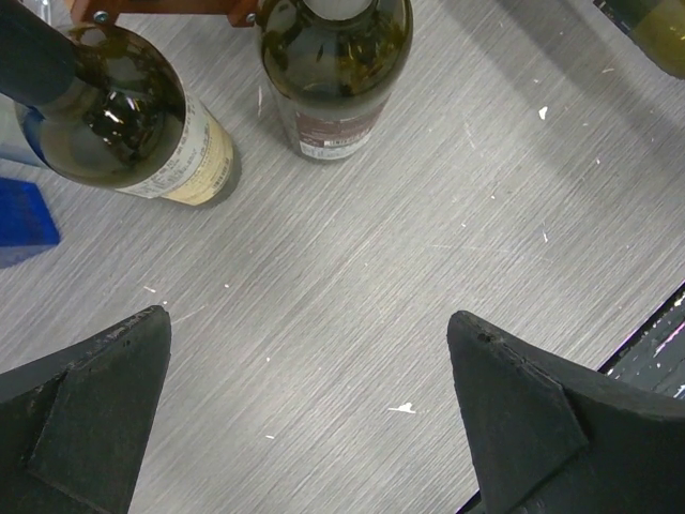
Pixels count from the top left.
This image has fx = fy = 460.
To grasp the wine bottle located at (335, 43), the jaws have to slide right.
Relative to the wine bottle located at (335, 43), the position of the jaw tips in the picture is lower.
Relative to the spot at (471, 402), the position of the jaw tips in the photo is higher.
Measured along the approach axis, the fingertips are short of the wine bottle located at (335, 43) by 10.8cm.
